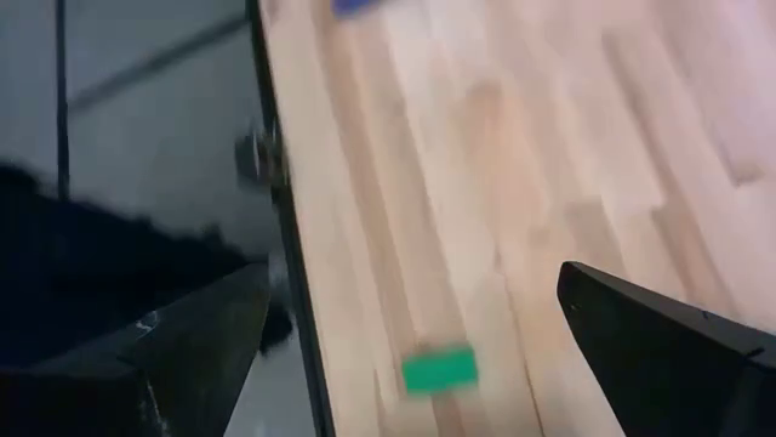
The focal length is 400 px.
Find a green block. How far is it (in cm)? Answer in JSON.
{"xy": [438, 370], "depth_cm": 32.6}
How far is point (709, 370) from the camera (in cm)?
6.4
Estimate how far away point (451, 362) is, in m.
0.324
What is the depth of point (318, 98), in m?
0.427
